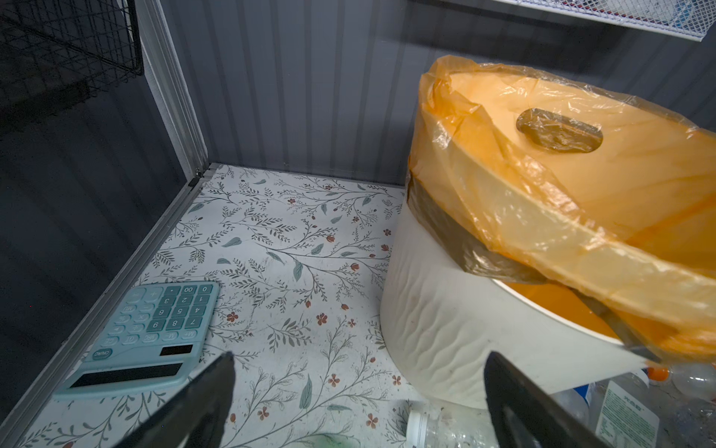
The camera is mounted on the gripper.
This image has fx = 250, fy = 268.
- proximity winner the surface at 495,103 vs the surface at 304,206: The surface at 495,103
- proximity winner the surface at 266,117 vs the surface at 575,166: The surface at 575,166
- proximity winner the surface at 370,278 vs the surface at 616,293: The surface at 616,293
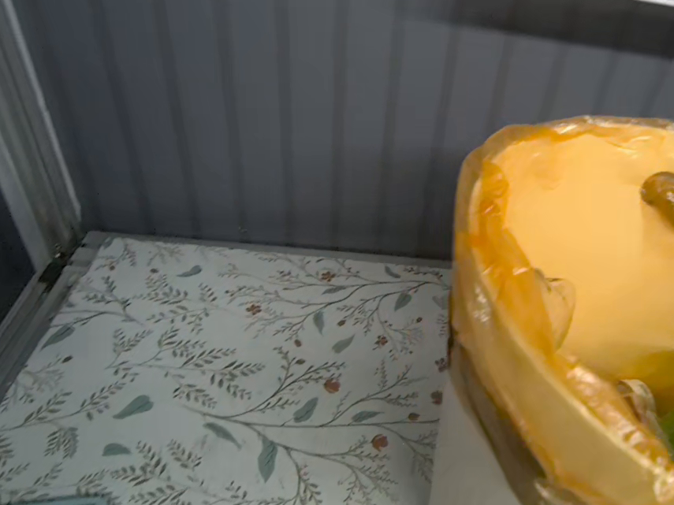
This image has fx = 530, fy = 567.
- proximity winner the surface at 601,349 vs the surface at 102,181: The surface at 601,349
